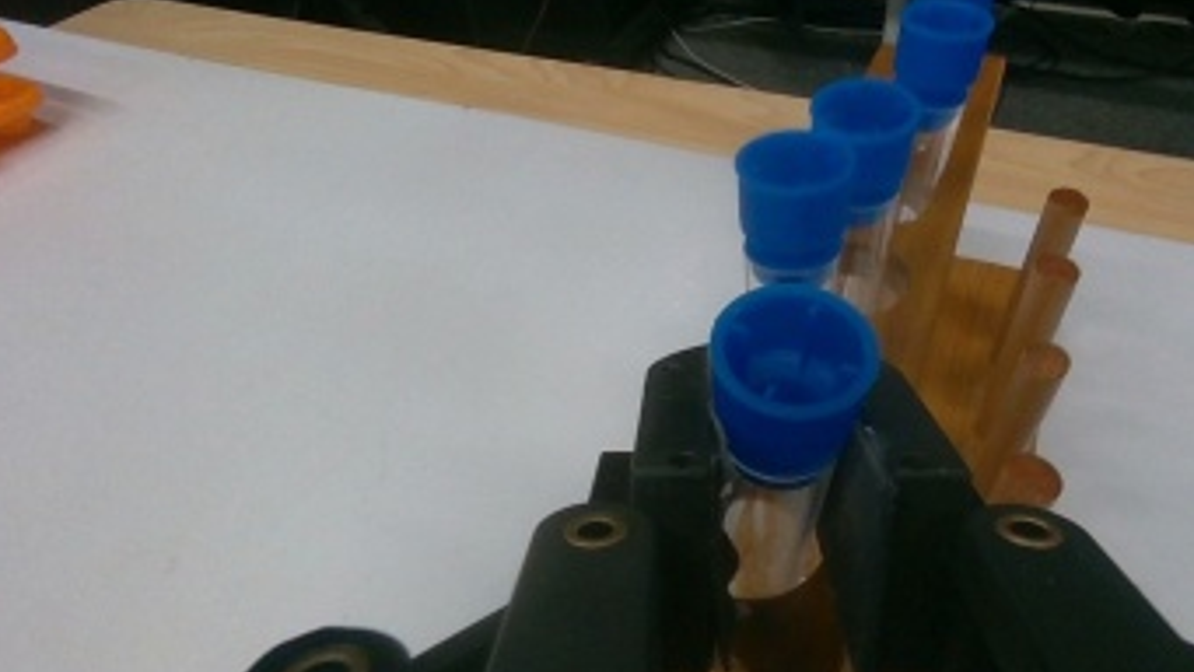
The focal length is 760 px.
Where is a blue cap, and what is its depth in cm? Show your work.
Pixel: (793, 348)
Edges: (794, 285), (794, 484)
Apparent size = 484 - 285 = 199 px
Real size: about 2.1 cm
Depth = focal length * real size / apparent size = 760 * 2.1 / 199 = 8.0 cm
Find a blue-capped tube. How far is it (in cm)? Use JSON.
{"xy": [866, 110], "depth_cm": 9.8}
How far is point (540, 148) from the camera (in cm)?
35.0
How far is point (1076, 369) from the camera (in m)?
0.241
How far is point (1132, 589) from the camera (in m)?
0.062
